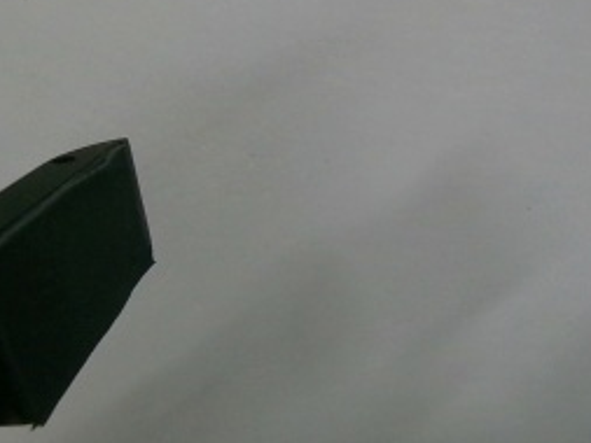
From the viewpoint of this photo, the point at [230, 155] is 16.7 cm away.
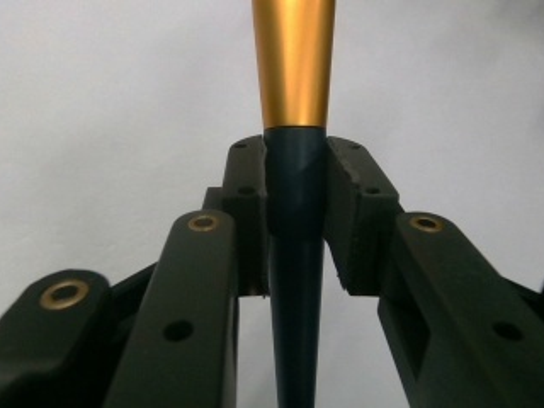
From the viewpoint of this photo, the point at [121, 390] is 4.2 cm away.
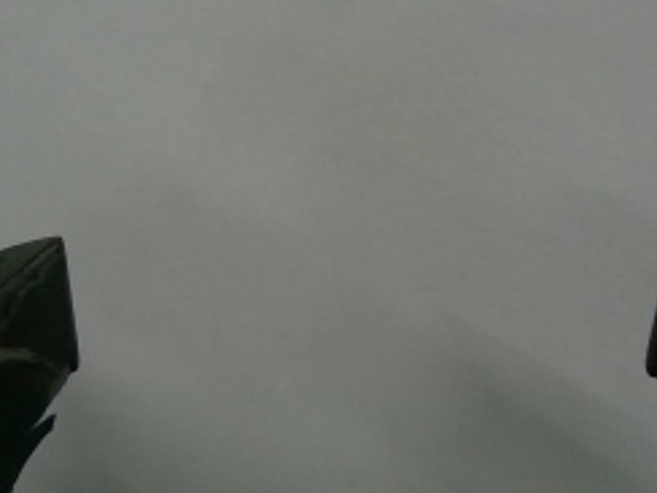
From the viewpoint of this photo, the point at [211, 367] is 13.6 cm away.
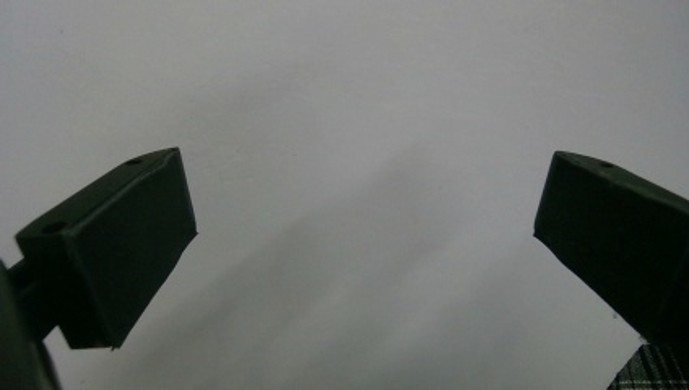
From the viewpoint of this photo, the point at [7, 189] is 13.6 cm away.
